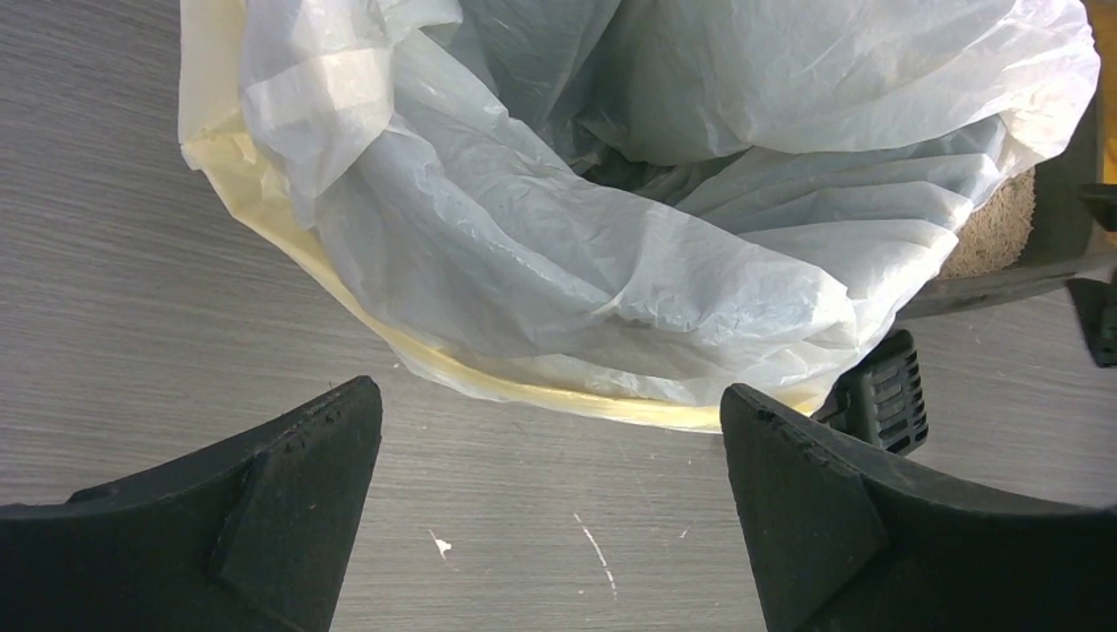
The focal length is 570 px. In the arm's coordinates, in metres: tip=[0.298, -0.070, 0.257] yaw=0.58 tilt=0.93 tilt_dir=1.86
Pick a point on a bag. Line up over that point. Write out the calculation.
Bag: at (560, 295)
Where the gripper would land: (502, 373)
Offset right in the image ≈ -0.006 m (measured parallel to the ground, though from here the point appears right of the landing spot)
Offset up in the image ≈ 0.023 m
Image right, in the arm's axes = (cos(yaw), sin(yaw)) = (cos(0.58), sin(0.58)) = (0.836, 0.548)
Image up, in the arm's axes = (-sin(yaw), cos(yaw)) = (-0.548, 0.836)
Move = offset right × image right + offset up × image up = -0.006 × (0.836, 0.548) + 0.023 × (-0.548, 0.836) = (-0.018, 0.016) m
Goal = tip + move = (0.298, -0.070) + (-0.018, 0.016) = (0.280, -0.054) m
Length of the move = √((-0.018)² + 0.016²) = 0.024 m
Lined up to begin with (within 0.02 m)? 0.024 ≥ 0.02, so no
